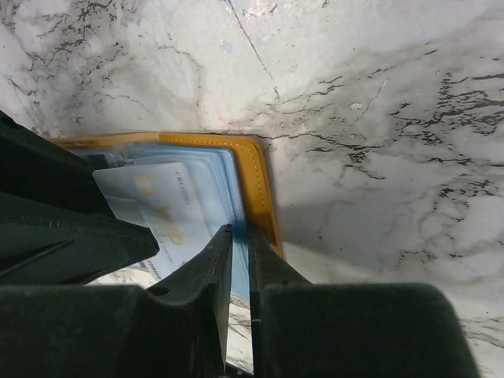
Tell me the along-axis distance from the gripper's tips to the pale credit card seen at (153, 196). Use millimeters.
About 24 mm.
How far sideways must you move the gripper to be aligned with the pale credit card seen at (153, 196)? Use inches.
1.9 in to the left.
